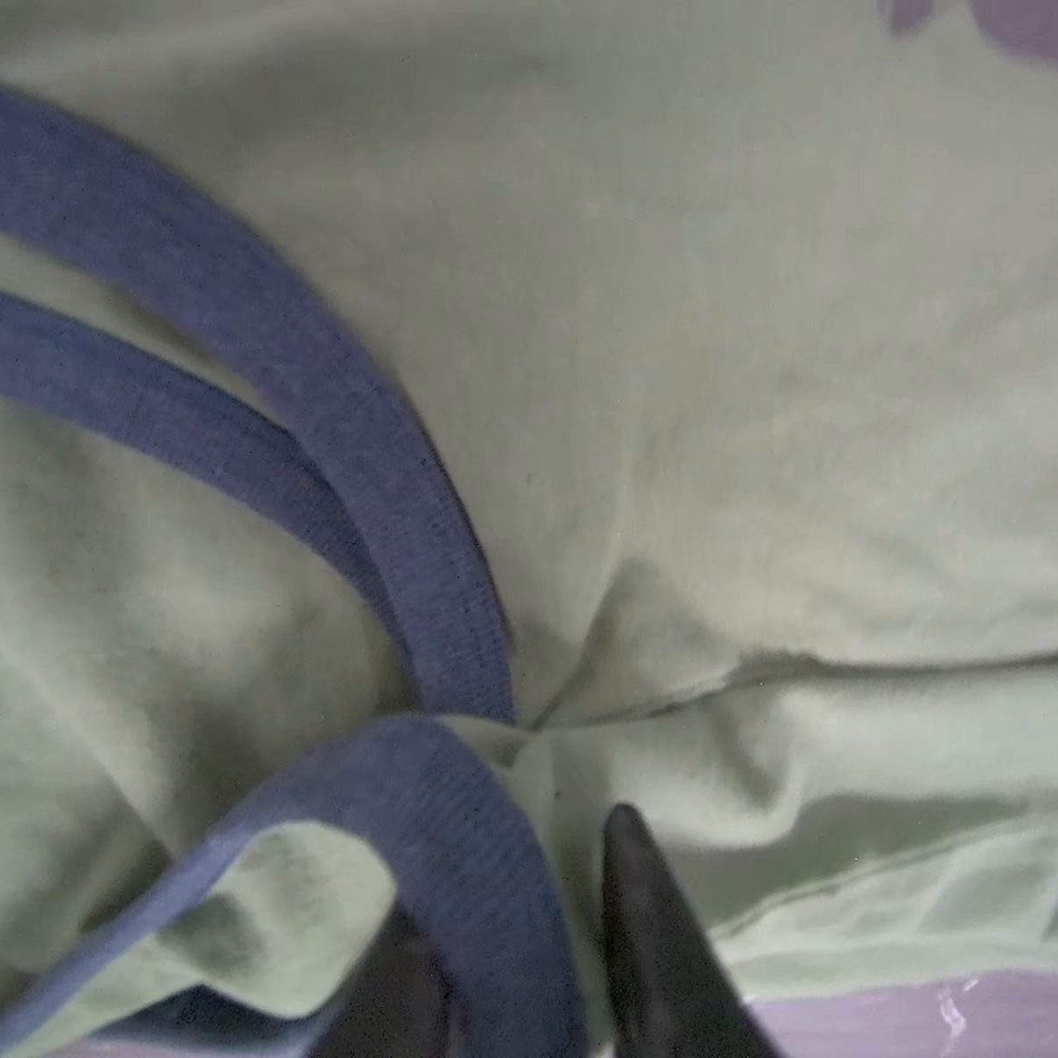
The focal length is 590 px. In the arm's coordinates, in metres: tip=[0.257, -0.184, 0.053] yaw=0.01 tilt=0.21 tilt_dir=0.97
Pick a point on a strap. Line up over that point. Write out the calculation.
Strap: at (63, 192)
Where the gripper would land: (517, 856)
Gap right in the picture: about -0.062 m
Gap up in the picture: about 0.093 m
Picture right, in the arm's axes = (cos(yaw), sin(yaw)) = (cos(0.01), sin(0.01)) = (1.000, 0.010)
Picture up, in the arm's axes = (-sin(yaw), cos(yaw)) = (-0.010, 1.000)
Move = gap right * picture right + gap up * picture up = -0.062 * (1.000, 0.010) + 0.093 * (-0.010, 1.000) = (-0.063, 0.092) m
Goal = tip + move = (0.257, -0.184) + (-0.063, 0.092) = (0.194, -0.092) m
Distance to move = sqrt((-0.063)^2 + 0.092^2) = 0.112 m
Lined up before moving (within 0.02 m)? 0.112 >= 0.02, so no
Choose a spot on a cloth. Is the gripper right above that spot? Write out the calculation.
Cloth: at (862, 339)
Where the gripper would land: (517, 856)
Gap right in the picture: about 0.061 m
Gap up in the picture: about 0.073 m
Picture right, in the arm's axes = (cos(yaw), sin(yaw)) = (cos(0.01), sin(0.01)) = (1.000, 0.010)
Picture up, in the arm's axes = (-sin(yaw), cos(yaw)) = (-0.010, 1.000)
Move = gap right * picture right + gap up * picture up = 0.061 * (1.000, 0.010) + 0.073 * (-0.010, 1.000) = (0.060, 0.074) m
Goal = tip + move = (0.257, -0.184) + (0.060, 0.074) = (0.317, -0.110) m
Distance to move = sqrt(0.060^2 + 0.074^2) = 0.095 m
Lined up (within 0.02 m)? 0.095 >= 0.02, so no
